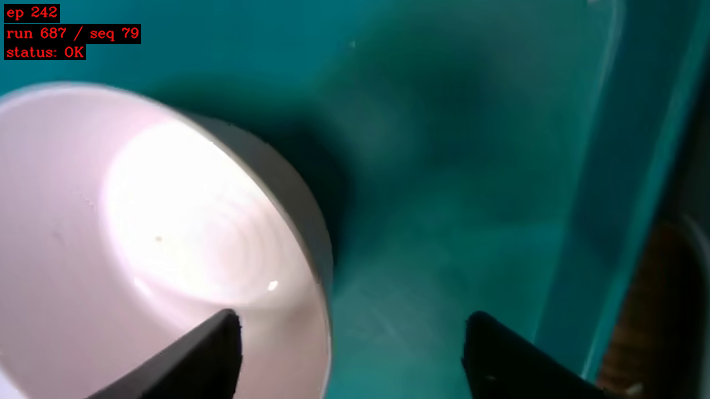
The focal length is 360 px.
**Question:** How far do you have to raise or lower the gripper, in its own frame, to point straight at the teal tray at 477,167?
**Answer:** 33 mm up

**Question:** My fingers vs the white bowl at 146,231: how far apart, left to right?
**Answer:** 77 mm left

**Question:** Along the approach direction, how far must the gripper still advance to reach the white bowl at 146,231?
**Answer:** 43 mm

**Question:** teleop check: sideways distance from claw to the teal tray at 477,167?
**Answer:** 39 mm right

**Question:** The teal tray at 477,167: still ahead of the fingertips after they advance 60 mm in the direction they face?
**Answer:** no

